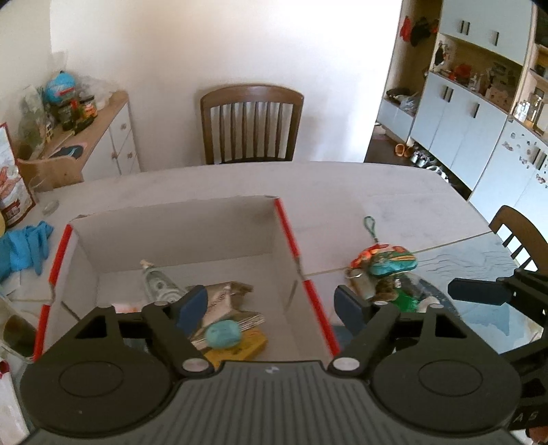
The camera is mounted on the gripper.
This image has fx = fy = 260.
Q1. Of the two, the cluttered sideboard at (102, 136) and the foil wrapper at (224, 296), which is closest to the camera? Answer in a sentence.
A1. I'd say the foil wrapper.

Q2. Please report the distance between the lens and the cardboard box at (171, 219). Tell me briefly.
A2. Roughly 296 mm.

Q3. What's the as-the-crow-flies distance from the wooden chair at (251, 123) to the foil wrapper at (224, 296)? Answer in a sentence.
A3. That's roughly 986 mm.

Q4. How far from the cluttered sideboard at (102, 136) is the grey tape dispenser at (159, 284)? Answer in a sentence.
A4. I'd say 616 mm.

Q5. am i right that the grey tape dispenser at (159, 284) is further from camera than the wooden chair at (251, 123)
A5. Nope.

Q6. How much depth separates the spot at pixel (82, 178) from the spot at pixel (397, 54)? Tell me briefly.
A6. 1715 mm.

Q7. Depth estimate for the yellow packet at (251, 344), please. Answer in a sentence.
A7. It's about 253 mm away.

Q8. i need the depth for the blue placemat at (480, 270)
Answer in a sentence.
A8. The blue placemat at (480, 270) sits about 391 mm away.

